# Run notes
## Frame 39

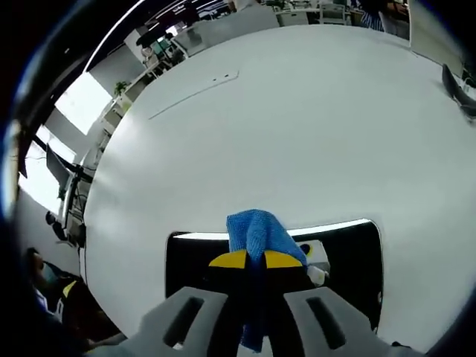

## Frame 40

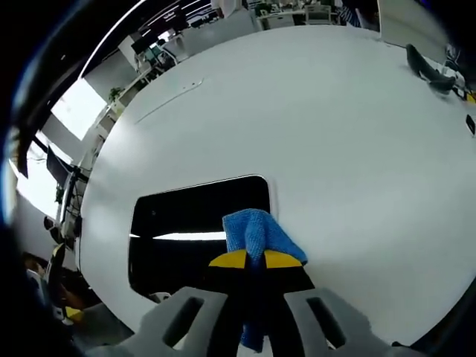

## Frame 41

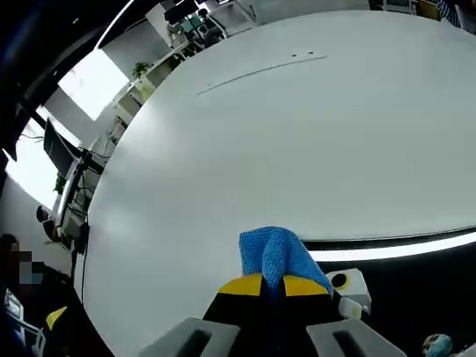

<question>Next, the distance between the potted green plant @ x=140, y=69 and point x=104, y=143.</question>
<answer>166.1 centimeters</answer>
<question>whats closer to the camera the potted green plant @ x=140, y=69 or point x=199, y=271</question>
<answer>point x=199, y=271</answer>
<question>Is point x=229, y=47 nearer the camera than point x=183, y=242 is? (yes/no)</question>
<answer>no</answer>
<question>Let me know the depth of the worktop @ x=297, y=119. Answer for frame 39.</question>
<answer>18.4 centimeters</answer>
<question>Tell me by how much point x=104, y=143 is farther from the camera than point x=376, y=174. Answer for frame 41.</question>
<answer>303.3 centimeters</answer>
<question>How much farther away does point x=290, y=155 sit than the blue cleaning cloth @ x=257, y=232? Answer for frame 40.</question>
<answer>5.8 centimeters</answer>
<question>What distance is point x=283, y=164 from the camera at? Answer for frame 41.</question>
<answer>18.0 centimeters</answer>
